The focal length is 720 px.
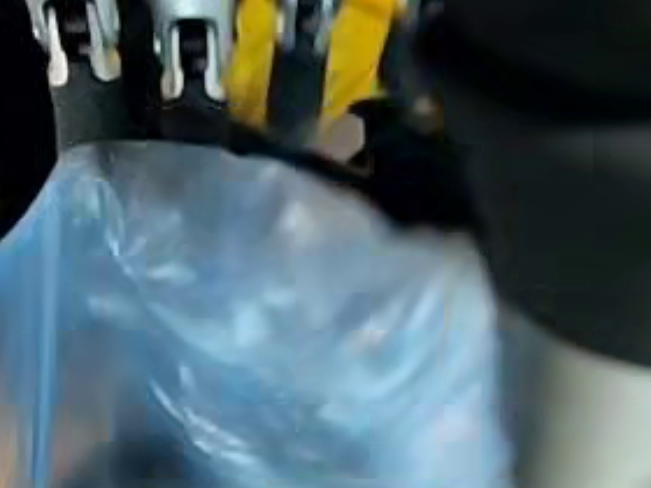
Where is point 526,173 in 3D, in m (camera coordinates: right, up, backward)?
(0.021, 0.008, -0.078)

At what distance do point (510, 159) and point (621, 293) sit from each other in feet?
0.069

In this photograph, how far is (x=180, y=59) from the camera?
15.0 cm

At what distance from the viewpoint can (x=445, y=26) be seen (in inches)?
3.14

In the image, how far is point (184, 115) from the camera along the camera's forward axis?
0.536 ft

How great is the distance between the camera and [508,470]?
0.113 m

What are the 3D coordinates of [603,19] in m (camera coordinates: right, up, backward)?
(0.025, 0.020, -0.065)

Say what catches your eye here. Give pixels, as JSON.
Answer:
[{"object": "translucent blue plastic garbage bag", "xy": [226, 445]}]

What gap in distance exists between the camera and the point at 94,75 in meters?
0.140

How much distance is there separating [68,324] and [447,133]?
2.50 inches

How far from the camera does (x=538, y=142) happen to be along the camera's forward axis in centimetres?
7.4

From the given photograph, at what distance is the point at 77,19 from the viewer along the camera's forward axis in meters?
0.133

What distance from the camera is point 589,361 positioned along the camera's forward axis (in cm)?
9.2

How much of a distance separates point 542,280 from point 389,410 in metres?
0.036
